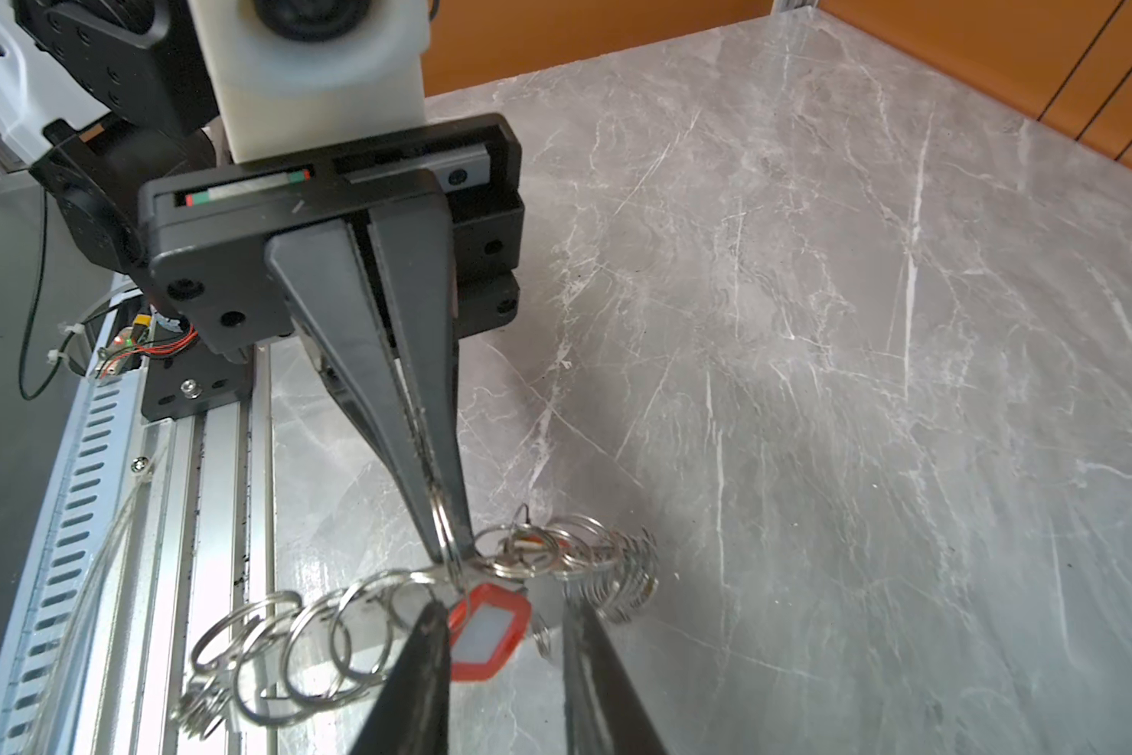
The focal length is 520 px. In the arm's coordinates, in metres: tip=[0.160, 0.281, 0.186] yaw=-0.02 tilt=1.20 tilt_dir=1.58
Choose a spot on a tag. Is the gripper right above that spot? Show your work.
Tag: pixel (489, 618)
Spot straight below the gripper: (529, 738)
Error right in the image ≈ -0.004 m
Error up in the image ≈ 0.008 m
Image right, in the arm's axes = (cos(yaw), sin(yaw)) = (cos(-0.02), sin(-0.02)) = (1.000, -0.020)
Image up, in the arm's axes = (-sin(yaw), cos(yaw)) = (0.020, 1.000)
Move = error right × image right + error up × image up = -0.004 × (1.000, -0.020) + 0.008 × (0.020, 1.000) = (-0.004, 0.008) m
Target = tip + move = (0.160, 0.281) + (-0.004, 0.008) = (0.156, 0.289) m
Distance to move = √((-0.004)² + 0.008²) = 0.009 m
Lined up (within 0.02 m)? 0.009 < 0.02, so yes
